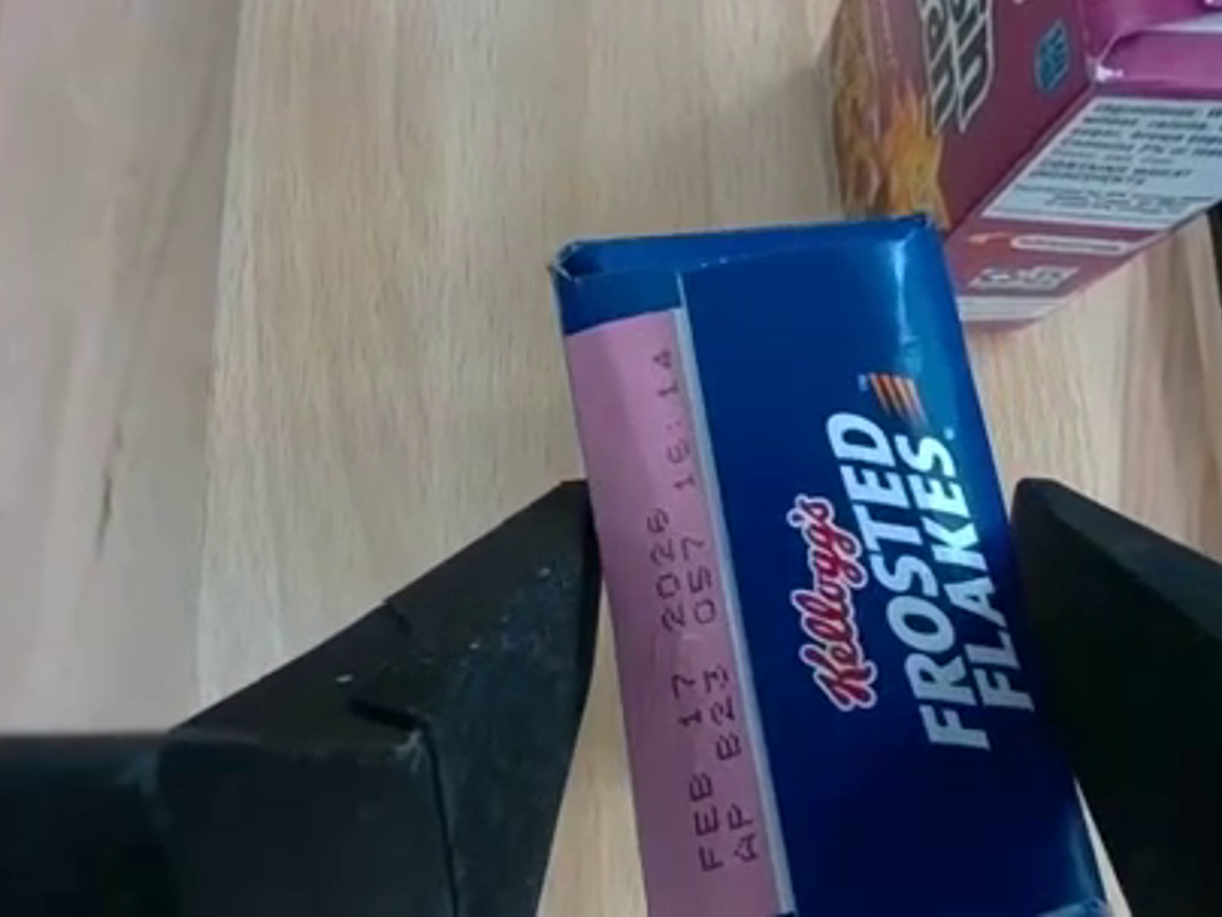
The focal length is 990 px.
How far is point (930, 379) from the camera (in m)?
0.096
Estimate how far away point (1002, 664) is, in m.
0.090
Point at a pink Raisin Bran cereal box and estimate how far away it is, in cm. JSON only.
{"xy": [1117, 28], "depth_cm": 11.3}
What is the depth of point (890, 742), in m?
0.088
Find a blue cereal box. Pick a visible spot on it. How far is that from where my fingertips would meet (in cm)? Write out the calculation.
Where the fingertips would meet: pixel (835, 534), depth ~ 10.9 cm
Blue cereal box: pixel (848, 764), depth ~ 8.7 cm
Ahead = object depth - fingertip depth = 8.7 - 10.9 = -2.2 cm
Right of the fingertips ~ -0.1 cm
Down from the fingertips ~ 1.7 cm
Distance = sqrt(ahead**2 + right**2 + down**2) = sqrt((-2.2)**2 + (-0.1)**2 + 1.7**2) = 2.8 cm
